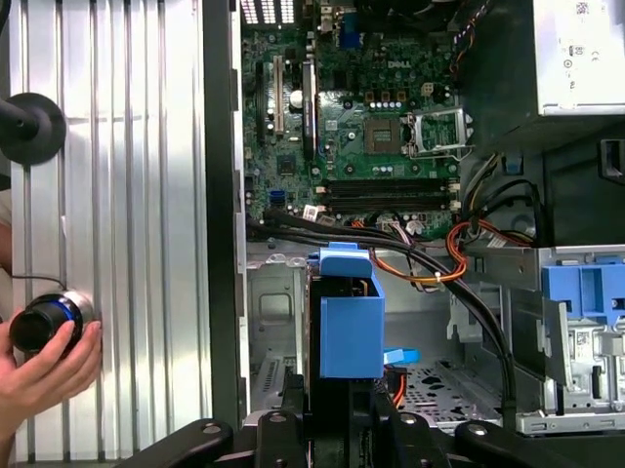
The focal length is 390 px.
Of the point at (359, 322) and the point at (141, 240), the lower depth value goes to the point at (359, 322).
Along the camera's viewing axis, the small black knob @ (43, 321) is 0.396 meters out.
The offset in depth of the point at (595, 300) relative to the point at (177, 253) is -0.156 meters.
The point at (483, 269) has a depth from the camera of 0.387 meters.
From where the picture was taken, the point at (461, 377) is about 0.408 meters away.
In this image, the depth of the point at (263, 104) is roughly 0.434 meters.
